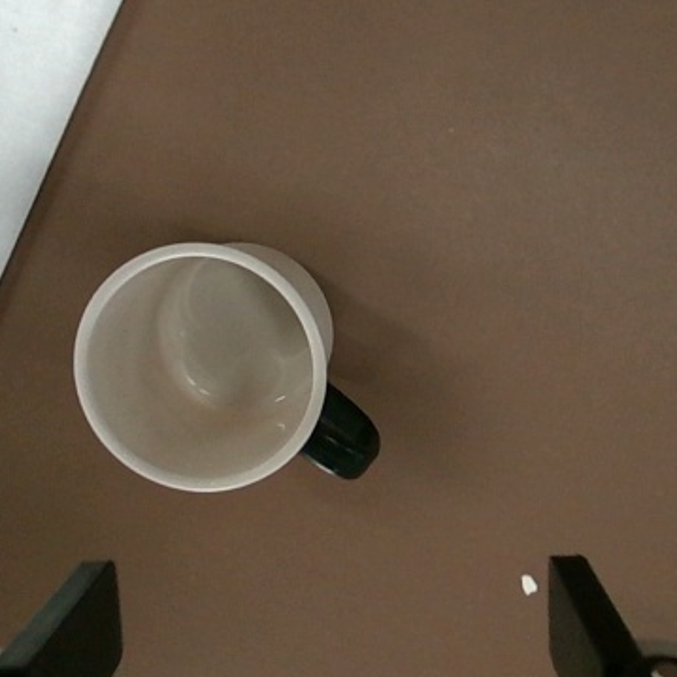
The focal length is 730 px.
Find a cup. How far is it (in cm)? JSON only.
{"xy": [204, 338], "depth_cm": 35.5}
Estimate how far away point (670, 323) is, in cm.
34.9
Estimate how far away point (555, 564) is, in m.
0.144
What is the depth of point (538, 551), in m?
0.365
